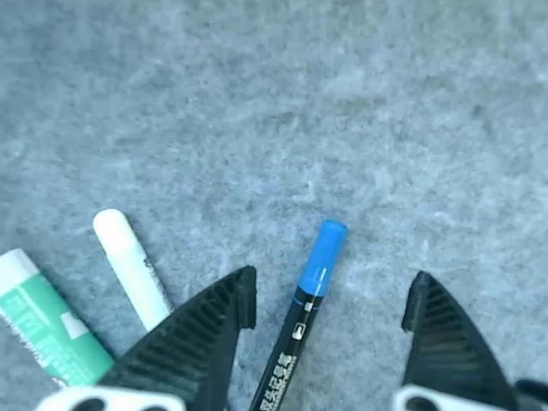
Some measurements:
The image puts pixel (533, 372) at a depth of 14.2 cm.
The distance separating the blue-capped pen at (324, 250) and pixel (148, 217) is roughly 6.6 cm.
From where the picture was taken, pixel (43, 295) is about 14.5 cm away.
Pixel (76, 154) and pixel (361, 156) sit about 10.2 cm from each other.
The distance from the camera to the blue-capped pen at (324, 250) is 13.1 cm.
